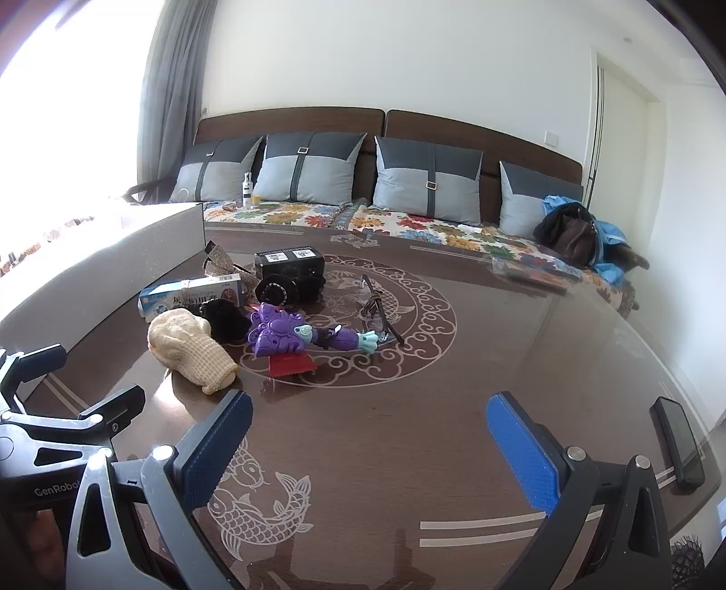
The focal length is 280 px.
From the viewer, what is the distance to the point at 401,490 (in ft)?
0.556

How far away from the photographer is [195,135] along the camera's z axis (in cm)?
139.6

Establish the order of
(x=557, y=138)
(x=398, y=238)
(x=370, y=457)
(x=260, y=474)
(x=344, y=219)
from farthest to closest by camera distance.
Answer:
(x=557, y=138), (x=344, y=219), (x=398, y=238), (x=370, y=457), (x=260, y=474)

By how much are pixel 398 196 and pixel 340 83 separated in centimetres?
86.7

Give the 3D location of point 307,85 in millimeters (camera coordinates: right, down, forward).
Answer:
(-372, -1398, 1274)

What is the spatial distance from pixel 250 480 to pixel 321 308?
0.792 feet

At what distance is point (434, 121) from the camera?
1274mm

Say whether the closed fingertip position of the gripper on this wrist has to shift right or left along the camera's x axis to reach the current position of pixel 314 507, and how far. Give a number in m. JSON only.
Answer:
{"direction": "left", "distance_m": 0.037}

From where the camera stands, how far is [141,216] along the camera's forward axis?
46.5 cm

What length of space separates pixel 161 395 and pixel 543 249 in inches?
56.16

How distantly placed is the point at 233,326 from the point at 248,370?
2.05 inches

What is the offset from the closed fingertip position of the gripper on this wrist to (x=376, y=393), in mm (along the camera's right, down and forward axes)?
(7, 39, 122)

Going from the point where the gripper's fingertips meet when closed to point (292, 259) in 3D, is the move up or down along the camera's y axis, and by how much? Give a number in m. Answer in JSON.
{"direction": "up", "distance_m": 0.116}

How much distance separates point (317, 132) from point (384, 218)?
0.679 m

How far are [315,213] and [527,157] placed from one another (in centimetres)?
127.6

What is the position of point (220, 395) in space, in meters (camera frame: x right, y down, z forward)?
(-0.133, 0.076, 0.221)

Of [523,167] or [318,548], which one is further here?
[523,167]

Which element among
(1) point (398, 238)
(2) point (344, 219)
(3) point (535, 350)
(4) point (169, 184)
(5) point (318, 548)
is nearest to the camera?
(5) point (318, 548)

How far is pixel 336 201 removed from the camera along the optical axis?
4.317ft

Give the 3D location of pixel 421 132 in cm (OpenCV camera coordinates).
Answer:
(30.0, -99.8, 130.4)

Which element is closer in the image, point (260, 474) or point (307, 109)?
point (260, 474)

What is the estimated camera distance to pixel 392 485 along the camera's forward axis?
173 mm

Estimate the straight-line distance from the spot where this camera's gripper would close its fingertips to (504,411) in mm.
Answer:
63

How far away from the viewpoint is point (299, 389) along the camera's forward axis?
0.244m

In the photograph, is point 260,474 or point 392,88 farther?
point 392,88

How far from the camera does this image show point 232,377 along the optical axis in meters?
0.231

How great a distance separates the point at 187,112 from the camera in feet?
4.244
